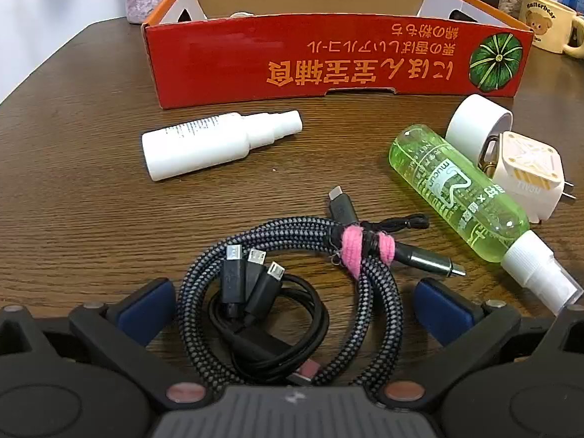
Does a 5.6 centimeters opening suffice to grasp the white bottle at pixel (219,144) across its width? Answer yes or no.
yes

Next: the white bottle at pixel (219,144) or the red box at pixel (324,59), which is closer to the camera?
white bottle

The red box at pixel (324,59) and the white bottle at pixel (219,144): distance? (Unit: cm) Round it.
11

